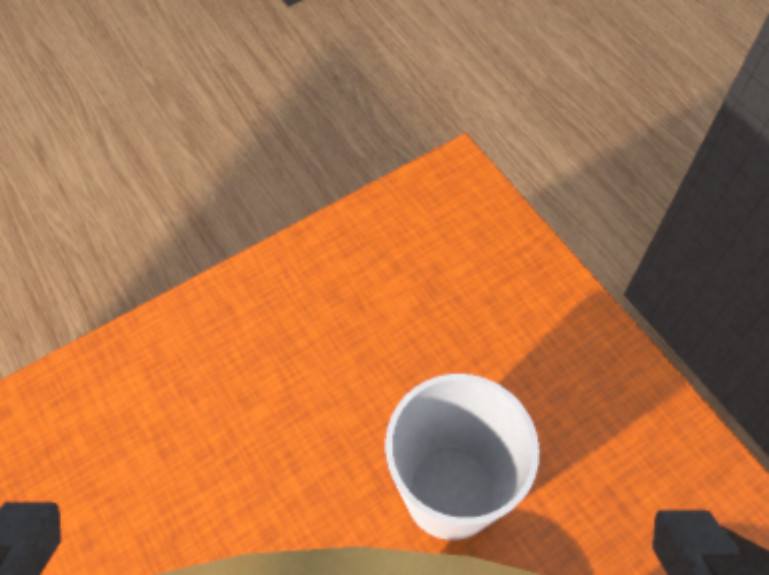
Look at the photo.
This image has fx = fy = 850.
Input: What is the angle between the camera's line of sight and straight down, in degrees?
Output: Approximately 28°
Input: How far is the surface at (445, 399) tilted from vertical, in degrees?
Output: Approximately 8°
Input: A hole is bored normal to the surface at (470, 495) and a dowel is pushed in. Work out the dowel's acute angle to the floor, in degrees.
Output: Approximately 90°
